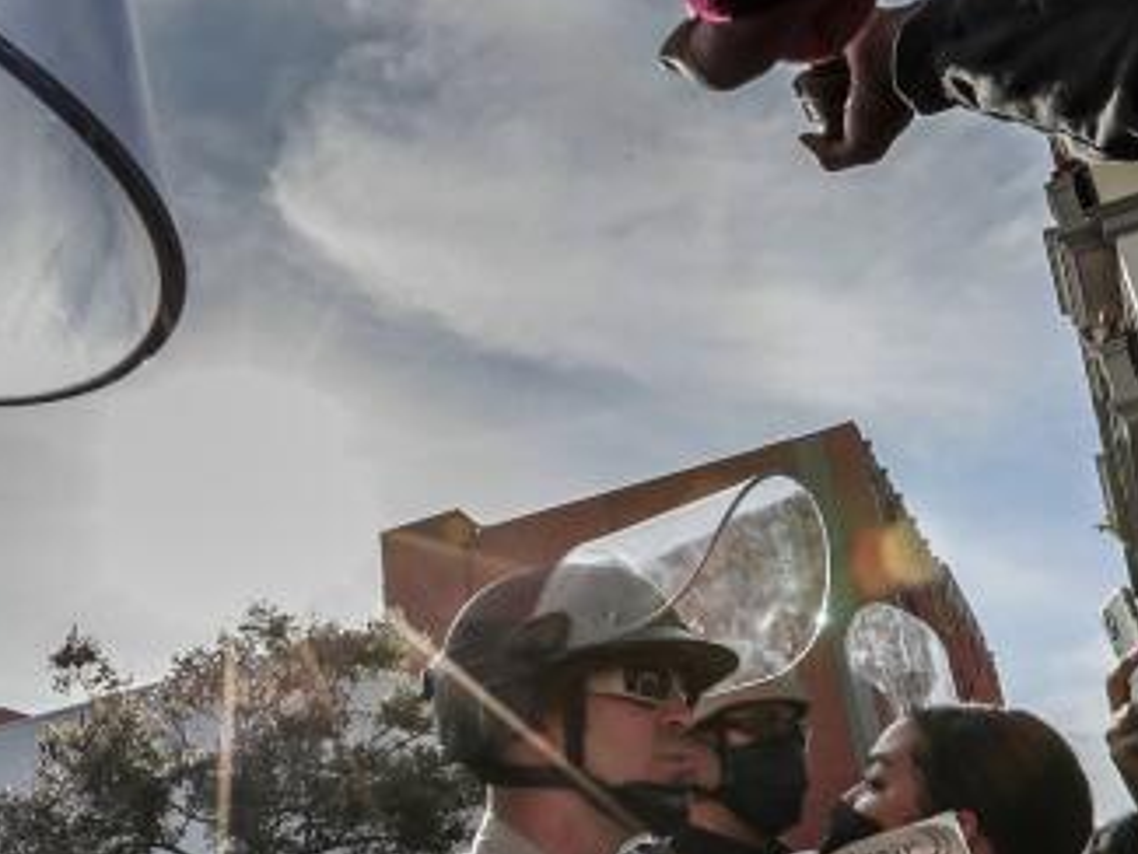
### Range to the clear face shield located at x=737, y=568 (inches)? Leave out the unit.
63.0

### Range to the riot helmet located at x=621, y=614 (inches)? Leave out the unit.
59.2

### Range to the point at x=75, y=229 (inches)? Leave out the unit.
34.5

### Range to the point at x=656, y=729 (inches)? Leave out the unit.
59.0

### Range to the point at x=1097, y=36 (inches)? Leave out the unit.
40.3

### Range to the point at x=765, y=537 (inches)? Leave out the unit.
63.7

